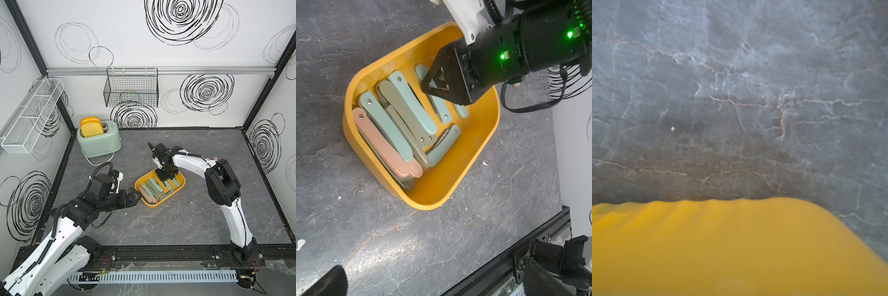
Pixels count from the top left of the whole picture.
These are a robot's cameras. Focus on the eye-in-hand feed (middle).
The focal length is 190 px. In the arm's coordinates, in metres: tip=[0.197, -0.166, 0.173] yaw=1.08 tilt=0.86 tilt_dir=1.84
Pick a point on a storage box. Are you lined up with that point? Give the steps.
Storage box: pixel (474, 147)
Spot straight below the gripper: (342, 222)
Gap right in the image ≈ 0.164 m
Gap up in the image ≈ 0.092 m
Image right, in the arm's axes = (cos(yaw), sin(yaw)) = (cos(1.08), sin(1.08)) = (0.471, 0.882)
Image up, in the arm's axes = (-sin(yaw), cos(yaw)) = (-0.882, 0.471)
Move = gap right × image right + gap up × image up = 0.164 × (0.471, 0.882) + 0.092 × (-0.882, 0.471) = (-0.004, 0.188) m
New position = tip + move = (0.197, -0.166) + (-0.004, 0.188) = (0.193, 0.022) m
Length of the move = √((-0.004)² + 0.188²) = 0.188 m
Lined up (within 0.02 m)? 0.188 ≥ 0.02, so no
